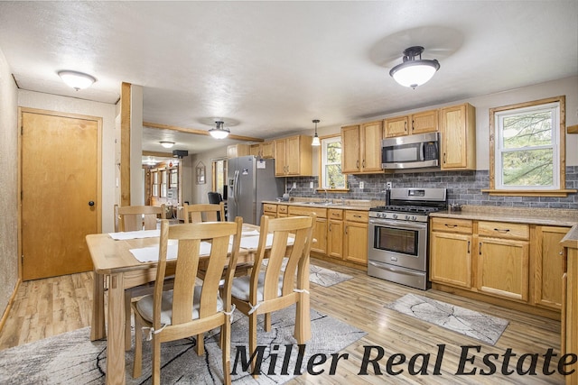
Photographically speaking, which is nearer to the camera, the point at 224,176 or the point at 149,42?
the point at 149,42

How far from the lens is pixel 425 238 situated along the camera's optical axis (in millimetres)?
3375

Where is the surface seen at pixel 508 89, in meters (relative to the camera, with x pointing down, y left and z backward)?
(-1.19, -2.53, -3.34)

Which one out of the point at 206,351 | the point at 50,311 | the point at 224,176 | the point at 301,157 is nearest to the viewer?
the point at 206,351

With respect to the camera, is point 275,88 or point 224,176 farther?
point 224,176

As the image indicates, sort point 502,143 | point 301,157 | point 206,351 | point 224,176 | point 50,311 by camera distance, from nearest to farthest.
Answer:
point 206,351
point 50,311
point 502,143
point 301,157
point 224,176

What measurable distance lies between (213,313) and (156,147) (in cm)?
791

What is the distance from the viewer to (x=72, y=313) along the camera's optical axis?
105 inches

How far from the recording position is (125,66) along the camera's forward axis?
2785 millimetres

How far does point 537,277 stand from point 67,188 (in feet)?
17.7

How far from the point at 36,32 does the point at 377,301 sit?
3.76 meters

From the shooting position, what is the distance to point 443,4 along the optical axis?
184cm

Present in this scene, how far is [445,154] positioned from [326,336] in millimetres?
2683

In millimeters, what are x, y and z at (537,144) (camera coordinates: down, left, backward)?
(-531, -2762, -3221)

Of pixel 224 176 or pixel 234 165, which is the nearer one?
pixel 234 165

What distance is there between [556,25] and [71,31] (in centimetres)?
351

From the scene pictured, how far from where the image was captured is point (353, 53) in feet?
8.22

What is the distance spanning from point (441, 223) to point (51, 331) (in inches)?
152

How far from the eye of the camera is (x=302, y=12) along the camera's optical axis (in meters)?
1.92

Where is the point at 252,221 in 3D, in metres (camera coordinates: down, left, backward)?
(0.58, 0.74, -5.84)

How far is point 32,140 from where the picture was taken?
3.59 metres

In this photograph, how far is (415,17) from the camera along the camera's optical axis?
1969 millimetres

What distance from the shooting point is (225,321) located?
172 centimetres
